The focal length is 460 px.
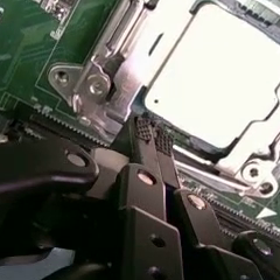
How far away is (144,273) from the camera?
0.266 ft

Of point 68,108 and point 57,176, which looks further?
point 68,108

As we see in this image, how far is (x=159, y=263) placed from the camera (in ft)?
0.283

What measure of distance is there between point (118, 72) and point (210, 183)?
61 millimetres

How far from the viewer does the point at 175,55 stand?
16.1 centimetres

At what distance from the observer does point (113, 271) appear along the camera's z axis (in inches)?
3.39

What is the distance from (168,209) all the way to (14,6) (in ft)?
0.291

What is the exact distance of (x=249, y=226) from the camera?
0.654 ft

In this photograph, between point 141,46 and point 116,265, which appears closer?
point 116,265

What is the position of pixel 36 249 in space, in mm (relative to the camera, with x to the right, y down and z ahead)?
(-25, 26, 107)

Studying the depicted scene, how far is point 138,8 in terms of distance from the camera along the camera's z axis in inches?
6.12

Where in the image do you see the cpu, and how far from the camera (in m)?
(233,78), 0.166 m

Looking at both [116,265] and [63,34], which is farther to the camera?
[63,34]

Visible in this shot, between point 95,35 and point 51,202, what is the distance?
7.8 centimetres

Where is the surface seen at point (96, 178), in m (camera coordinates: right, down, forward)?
(-0.011, 0.009, 0.114)

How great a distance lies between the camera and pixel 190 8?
0.158 m

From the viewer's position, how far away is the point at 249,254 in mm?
116

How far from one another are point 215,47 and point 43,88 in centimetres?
6.3
